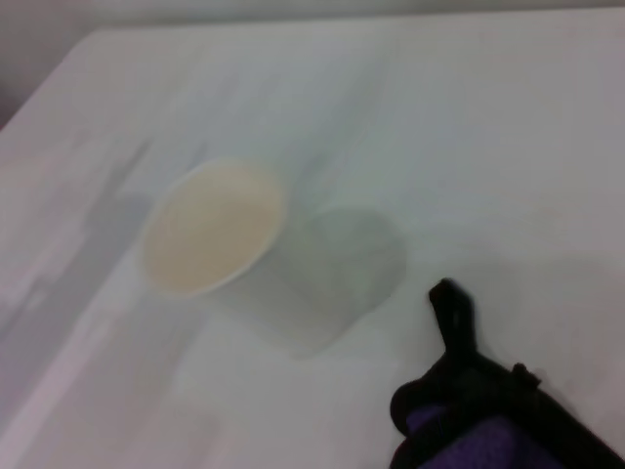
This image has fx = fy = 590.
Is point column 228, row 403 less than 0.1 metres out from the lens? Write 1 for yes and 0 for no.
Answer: 0
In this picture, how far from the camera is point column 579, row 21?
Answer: 0.35 metres
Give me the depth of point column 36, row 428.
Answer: 0.36 metres
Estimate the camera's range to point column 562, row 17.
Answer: 0.36 metres
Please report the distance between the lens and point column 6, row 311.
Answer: 0.45 metres
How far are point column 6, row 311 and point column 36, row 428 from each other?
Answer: 0.12 metres
